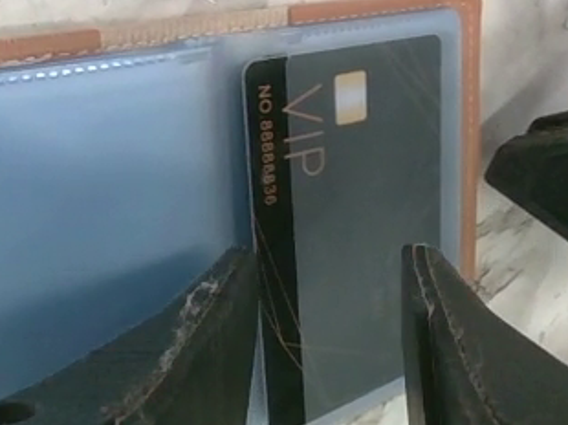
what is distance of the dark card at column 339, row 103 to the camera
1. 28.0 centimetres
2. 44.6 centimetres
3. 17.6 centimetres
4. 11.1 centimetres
3
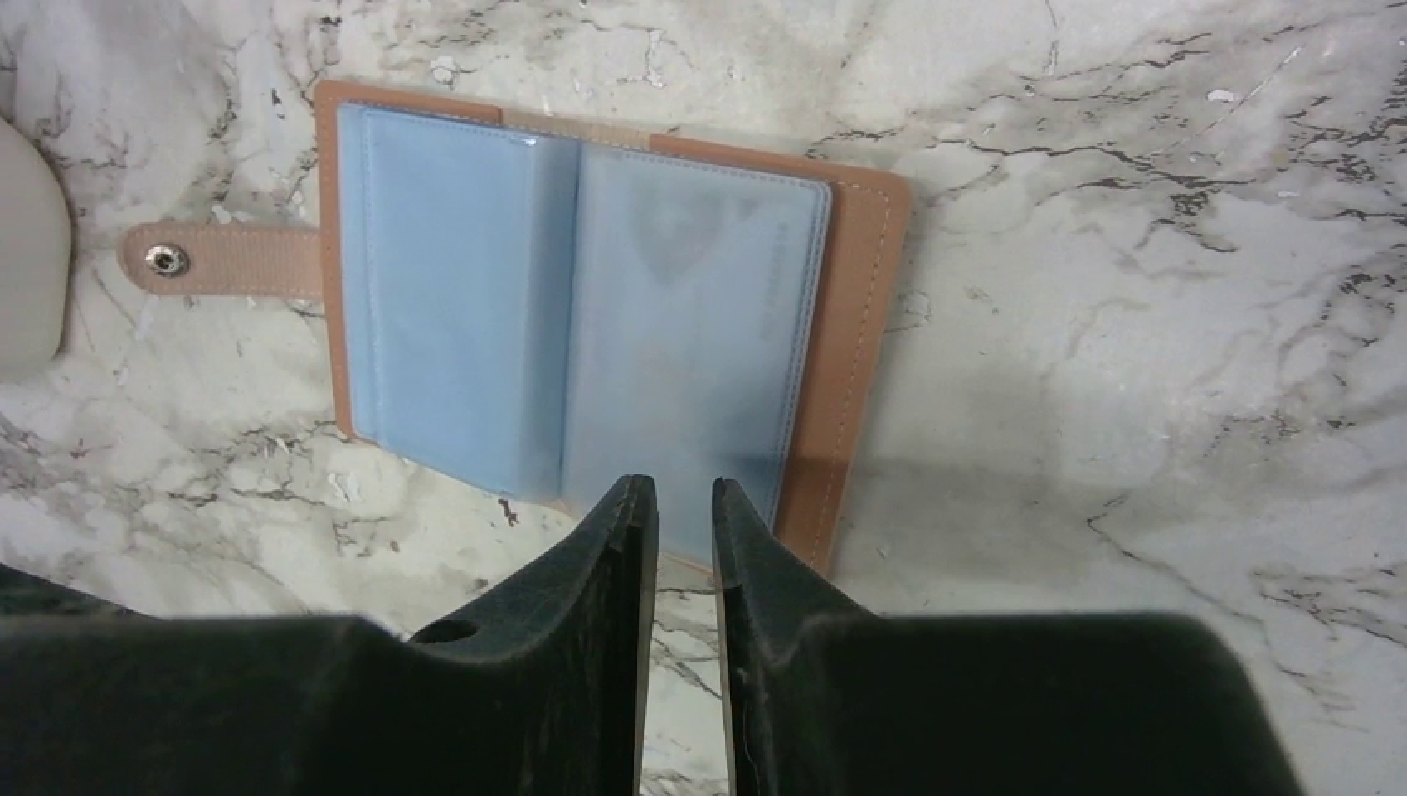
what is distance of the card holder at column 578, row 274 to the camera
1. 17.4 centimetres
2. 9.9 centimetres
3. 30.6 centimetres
1
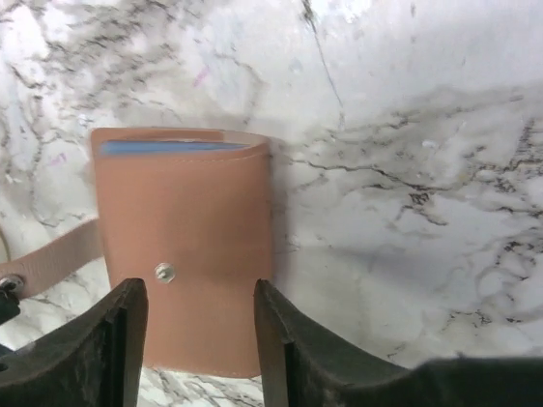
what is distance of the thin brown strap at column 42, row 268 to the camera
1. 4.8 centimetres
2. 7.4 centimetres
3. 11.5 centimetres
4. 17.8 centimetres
4
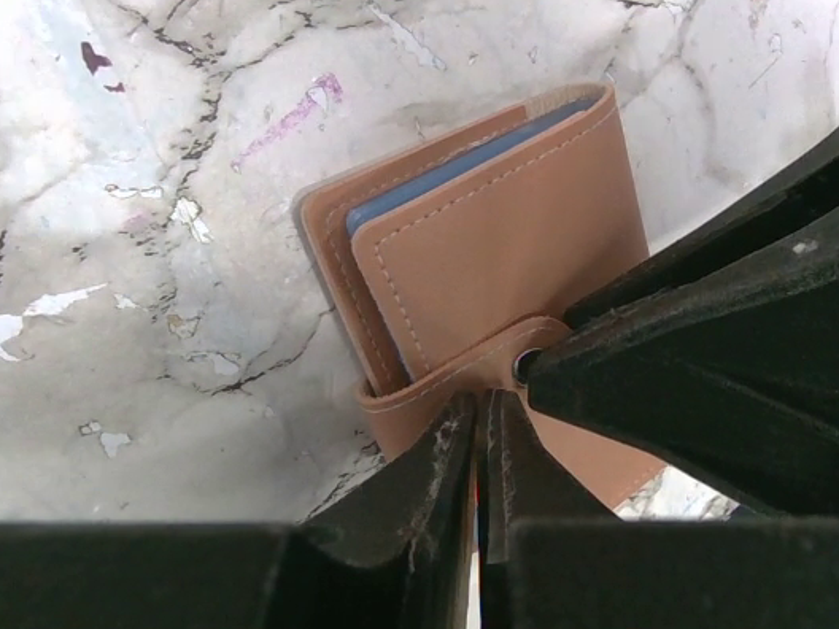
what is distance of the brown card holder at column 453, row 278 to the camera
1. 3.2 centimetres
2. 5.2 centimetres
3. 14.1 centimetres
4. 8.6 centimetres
3
